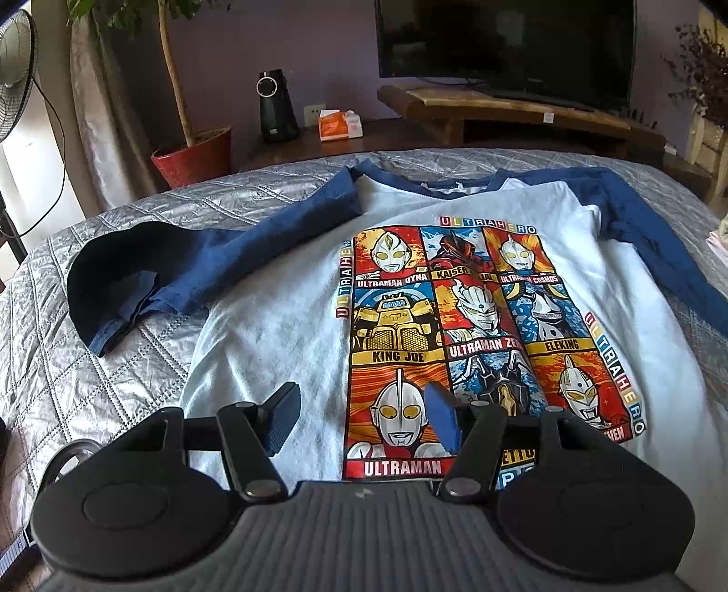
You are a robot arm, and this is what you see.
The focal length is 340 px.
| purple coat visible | no |
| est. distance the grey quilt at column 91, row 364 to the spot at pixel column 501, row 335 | 0.293 m |
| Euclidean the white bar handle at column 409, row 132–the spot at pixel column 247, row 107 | no white bar handle visible |
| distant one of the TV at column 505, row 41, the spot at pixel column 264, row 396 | the TV at column 505, row 41 |
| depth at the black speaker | 0.887 m |
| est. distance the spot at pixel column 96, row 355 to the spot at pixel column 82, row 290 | 0.060 m |
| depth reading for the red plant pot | 0.767 m |
